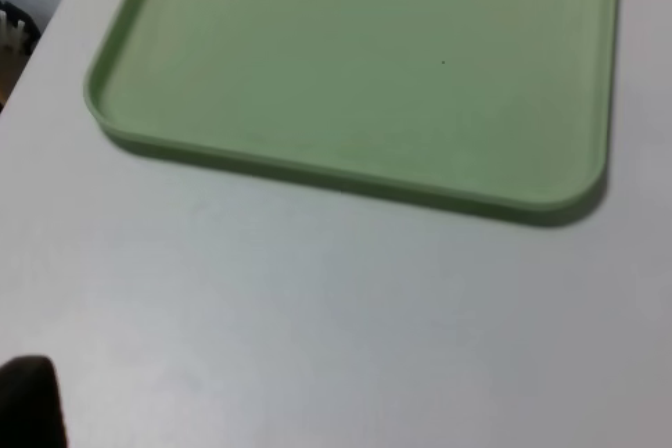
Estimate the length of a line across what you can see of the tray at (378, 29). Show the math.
Actual span ≈ 26.0 cm
Opposite edges: (121, 10), (612, 41)
Span in the image = √((612 − 121)² + (41 − 10)²) = 492 px
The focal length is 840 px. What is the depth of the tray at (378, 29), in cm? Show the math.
Distance = focal length × actual span / span in the image = 840 × 26.0 / 492 = 44.4 cm
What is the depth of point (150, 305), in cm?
36.9
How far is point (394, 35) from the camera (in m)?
0.449
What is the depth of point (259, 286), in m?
0.374
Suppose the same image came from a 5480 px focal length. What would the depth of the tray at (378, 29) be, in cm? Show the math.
Distance = focal length × actual span / span in the image = 5480 × 26.0 / 492 = 289.6 cm
